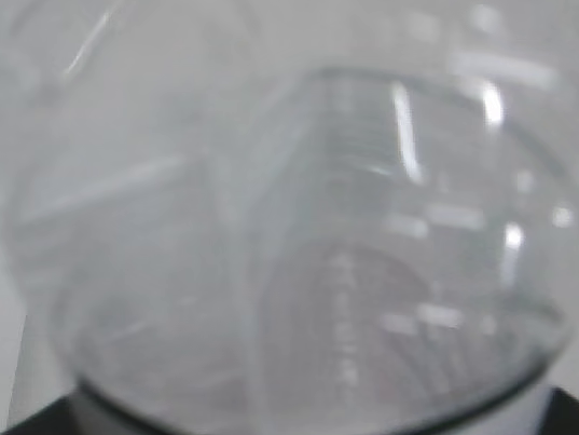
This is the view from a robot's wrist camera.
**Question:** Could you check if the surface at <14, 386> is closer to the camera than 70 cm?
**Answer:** Yep

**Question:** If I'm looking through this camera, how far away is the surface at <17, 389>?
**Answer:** 41.0 cm

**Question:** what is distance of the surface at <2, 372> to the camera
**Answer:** 40.3 cm

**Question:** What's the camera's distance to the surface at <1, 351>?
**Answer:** 40.1 cm

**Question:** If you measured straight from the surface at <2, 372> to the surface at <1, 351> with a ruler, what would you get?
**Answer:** 1.6 cm

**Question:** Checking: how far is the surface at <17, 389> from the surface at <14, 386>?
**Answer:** 0.3 cm

